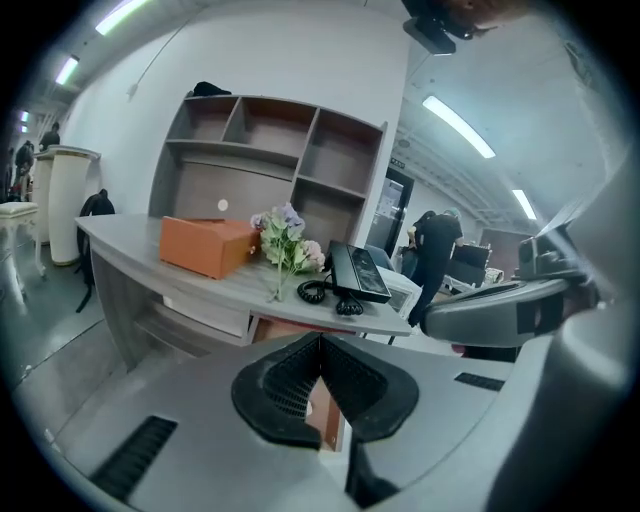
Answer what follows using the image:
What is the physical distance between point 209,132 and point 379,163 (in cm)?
79.6

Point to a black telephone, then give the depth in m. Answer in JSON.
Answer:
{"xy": [359, 273], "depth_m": 0.322}

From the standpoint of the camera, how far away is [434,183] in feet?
9.216

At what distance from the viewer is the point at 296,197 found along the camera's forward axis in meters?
0.588

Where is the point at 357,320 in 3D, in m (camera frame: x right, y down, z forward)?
(0.065, 0.108, 0.238)

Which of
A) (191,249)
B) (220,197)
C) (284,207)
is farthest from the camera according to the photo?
(220,197)

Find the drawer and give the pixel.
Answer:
(206, 314)

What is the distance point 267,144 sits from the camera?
53.3cm

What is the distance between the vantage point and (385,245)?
138.26 inches

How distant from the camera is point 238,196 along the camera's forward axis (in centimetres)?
57.3

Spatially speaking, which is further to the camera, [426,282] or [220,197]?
[426,282]

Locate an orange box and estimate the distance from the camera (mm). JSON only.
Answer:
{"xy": [205, 245], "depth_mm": 213}

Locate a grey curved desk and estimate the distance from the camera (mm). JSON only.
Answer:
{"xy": [191, 281], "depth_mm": 194}

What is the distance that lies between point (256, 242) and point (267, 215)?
0.077 m

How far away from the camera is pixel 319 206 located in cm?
60.8

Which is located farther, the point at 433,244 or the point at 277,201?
the point at 433,244

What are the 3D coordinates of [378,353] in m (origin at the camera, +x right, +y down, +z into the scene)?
(0.032, 0.052, 0.069)

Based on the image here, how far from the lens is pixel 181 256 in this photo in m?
0.211

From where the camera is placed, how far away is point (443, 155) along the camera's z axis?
6.083ft

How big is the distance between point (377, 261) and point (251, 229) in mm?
999

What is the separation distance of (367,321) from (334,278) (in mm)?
100
